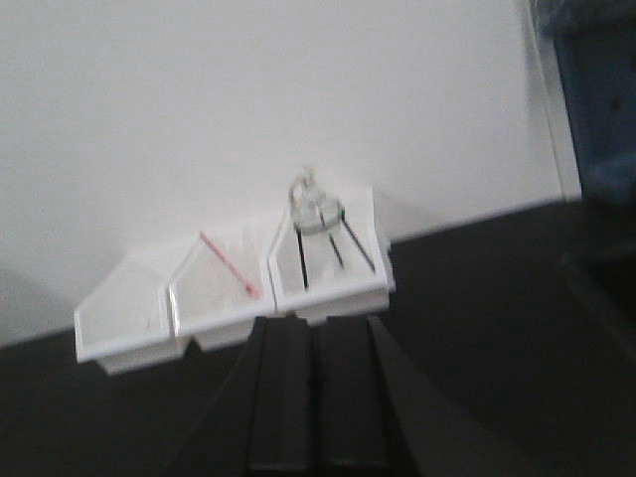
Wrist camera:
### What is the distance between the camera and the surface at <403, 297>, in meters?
0.697 meters

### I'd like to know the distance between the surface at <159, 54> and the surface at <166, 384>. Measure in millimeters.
505 millimeters

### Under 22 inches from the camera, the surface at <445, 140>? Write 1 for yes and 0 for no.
0

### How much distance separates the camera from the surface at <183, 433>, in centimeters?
59.5 centimeters

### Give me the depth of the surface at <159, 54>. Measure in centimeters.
78.5 centimeters

